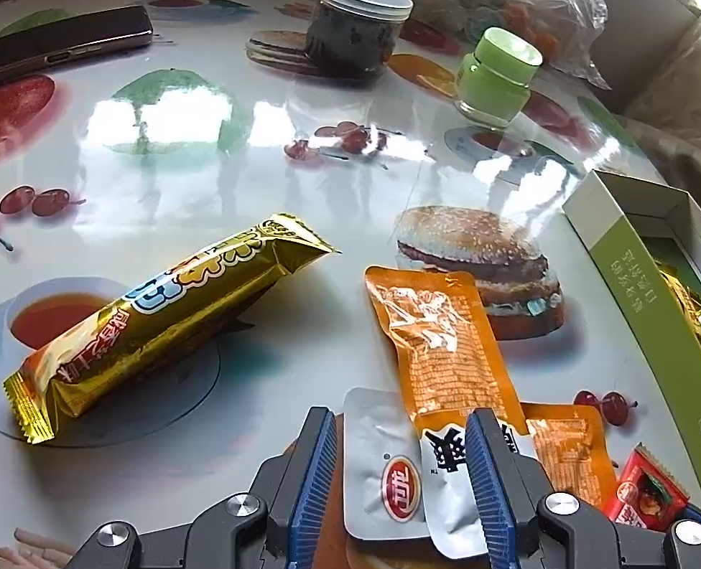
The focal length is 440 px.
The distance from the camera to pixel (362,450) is 5.5 inches.
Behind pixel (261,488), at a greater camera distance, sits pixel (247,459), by 1.8 inches.
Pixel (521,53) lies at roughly 10.7 inches from the camera.
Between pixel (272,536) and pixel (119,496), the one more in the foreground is pixel (272,536).
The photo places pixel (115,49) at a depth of 9.8 inches.
